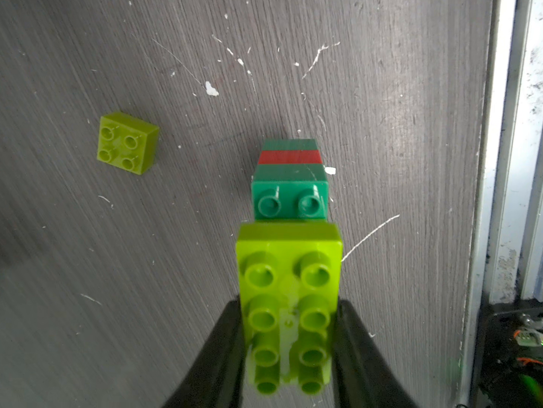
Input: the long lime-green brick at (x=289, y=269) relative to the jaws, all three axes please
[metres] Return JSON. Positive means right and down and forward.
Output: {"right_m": 0.002, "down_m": -0.031, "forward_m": -0.007}
